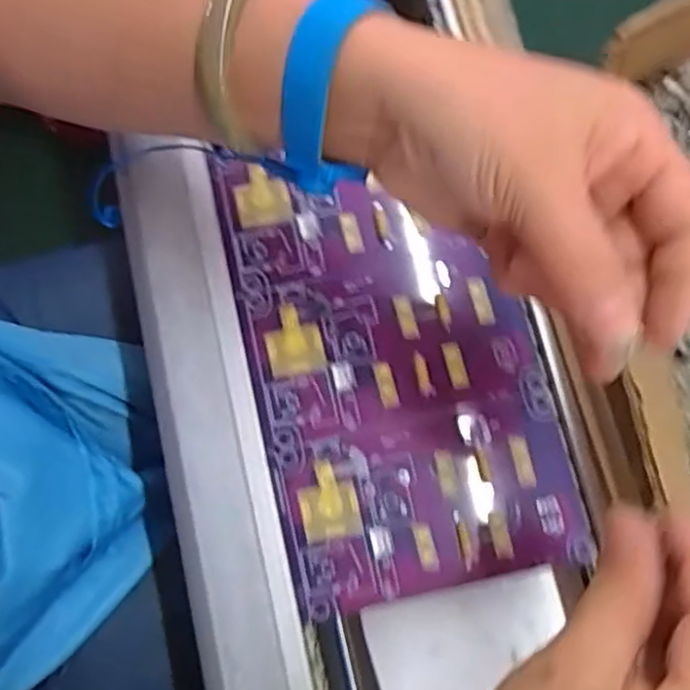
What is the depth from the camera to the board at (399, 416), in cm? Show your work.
Edges: (221, 156), (316, 622)
Real span across the line of sight ≈ 24.4 cm
Span in the image = √((316 - 221)² + (622 - 156)²) = 476 px
Focal length ≈ 700 px
Depth = focal length · real span / span in the image = 700 · 24.4 / 476 = 35.9 cm
